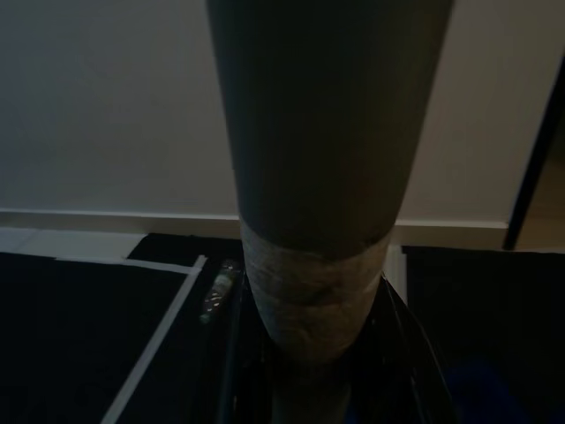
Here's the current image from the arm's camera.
Find the distance between the bottle at (x=217, y=289) and the surface at (x=186, y=278). Use meters. Digits only. 0.140
From the surface at (x=317, y=348), how far is the surface at (x=353, y=133), in meters? Digits only. 0.038
what is distance of the surface at (x=305, y=378) to the camera
Use meters. Digits only. 0.070
